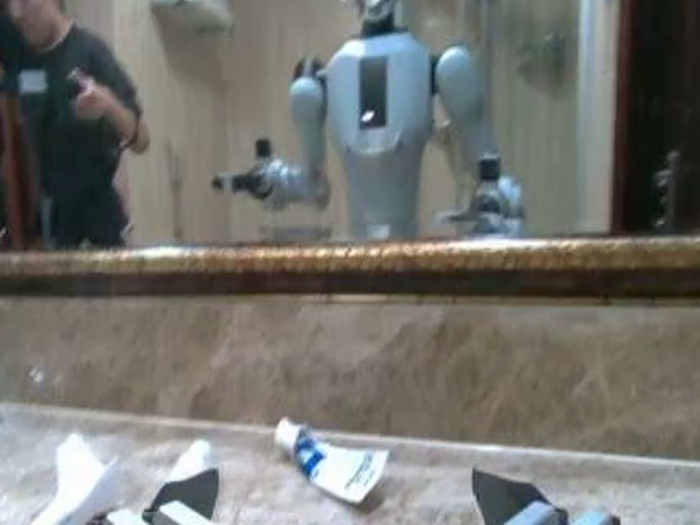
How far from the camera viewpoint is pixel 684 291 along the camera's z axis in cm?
54.6

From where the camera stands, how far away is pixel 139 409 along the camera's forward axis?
2.350ft

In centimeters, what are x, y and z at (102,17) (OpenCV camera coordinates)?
(-100.1, -73.9, 212.9)

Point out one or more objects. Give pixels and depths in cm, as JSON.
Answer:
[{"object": "tube", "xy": [331, 458], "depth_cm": 56.5}, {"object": "packet", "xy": [53, 522], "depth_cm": 42.6}]

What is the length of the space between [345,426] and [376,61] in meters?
0.906

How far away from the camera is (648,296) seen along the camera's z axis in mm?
554

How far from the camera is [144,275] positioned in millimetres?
684

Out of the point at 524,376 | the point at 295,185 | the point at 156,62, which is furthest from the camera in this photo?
the point at 156,62

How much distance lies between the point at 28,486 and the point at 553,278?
60.1 cm

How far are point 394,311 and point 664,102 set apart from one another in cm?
115.0

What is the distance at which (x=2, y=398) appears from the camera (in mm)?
773

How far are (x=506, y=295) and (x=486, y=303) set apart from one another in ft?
0.071

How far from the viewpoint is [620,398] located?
0.567 m

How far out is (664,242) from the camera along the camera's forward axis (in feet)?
1.758

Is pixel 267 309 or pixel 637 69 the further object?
pixel 637 69

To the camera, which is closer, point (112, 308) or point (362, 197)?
point (112, 308)

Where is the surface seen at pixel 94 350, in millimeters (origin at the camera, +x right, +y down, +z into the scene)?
(-363, 94, 725)

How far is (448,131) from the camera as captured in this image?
1400mm
